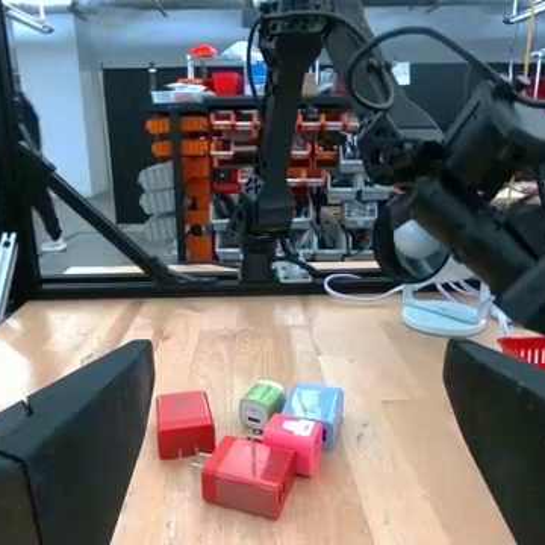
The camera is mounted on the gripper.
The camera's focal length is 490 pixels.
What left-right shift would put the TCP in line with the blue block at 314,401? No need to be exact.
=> 42 mm right
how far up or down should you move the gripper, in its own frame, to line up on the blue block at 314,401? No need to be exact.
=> 188 mm down
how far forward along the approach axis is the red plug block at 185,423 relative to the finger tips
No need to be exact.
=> 220 mm
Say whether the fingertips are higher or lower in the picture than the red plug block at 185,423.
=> higher
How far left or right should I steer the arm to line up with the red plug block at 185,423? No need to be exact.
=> 62 mm left
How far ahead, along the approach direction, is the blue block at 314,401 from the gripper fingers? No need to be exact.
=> 248 mm
